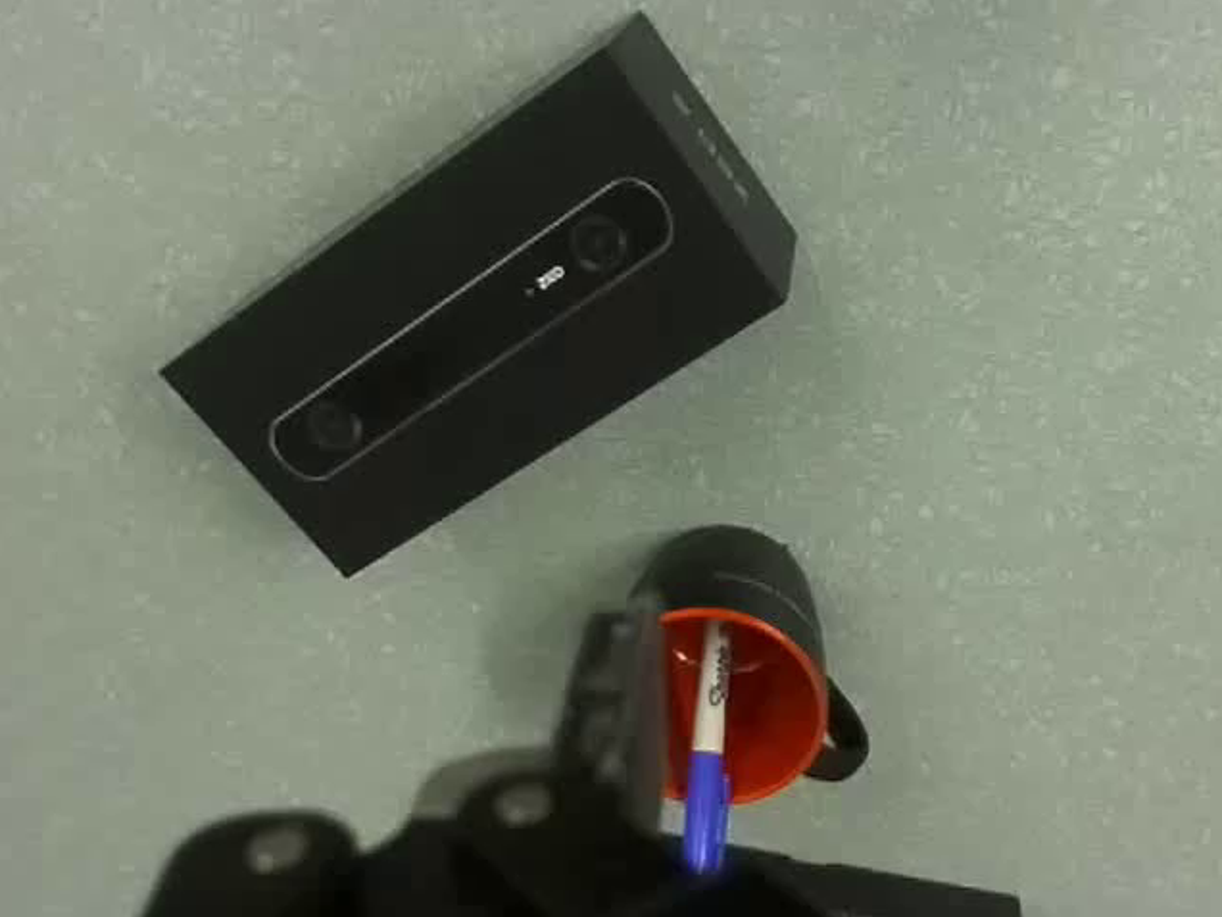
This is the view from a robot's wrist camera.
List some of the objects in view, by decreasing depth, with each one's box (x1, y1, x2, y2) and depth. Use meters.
- black mug: [640, 525, 868, 805]; 0.565 m
- blue marker: [682, 619, 732, 875]; 0.535 m
- black camera box: [163, 15, 795, 573]; 0.464 m

